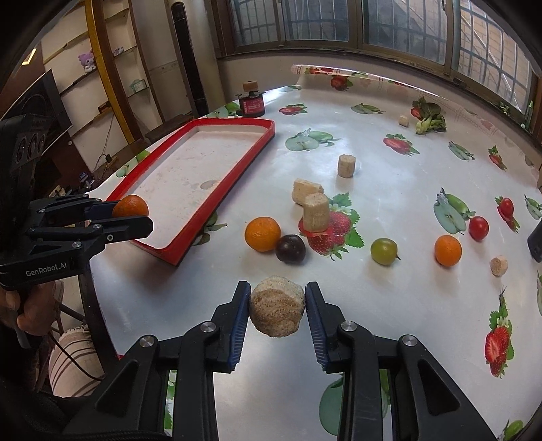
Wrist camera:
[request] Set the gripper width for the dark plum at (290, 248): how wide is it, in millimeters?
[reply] 28 mm
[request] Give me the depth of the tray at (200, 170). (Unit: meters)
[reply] 0.314 m
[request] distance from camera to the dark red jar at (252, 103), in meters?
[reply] 0.411 m
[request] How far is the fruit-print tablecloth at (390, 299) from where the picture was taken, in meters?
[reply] 0.167 m
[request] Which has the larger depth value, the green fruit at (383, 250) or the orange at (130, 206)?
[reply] the green fruit
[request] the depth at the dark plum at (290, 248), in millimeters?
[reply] 188 mm
